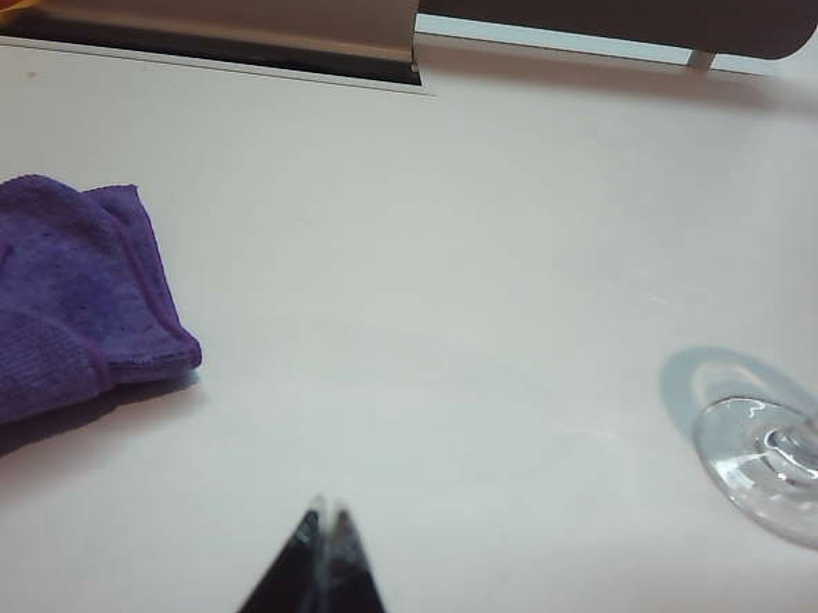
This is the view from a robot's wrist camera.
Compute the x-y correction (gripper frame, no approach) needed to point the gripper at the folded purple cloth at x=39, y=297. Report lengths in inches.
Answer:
5.6 in left, 2.2 in down
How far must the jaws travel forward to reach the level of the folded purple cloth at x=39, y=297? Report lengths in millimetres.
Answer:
167 mm
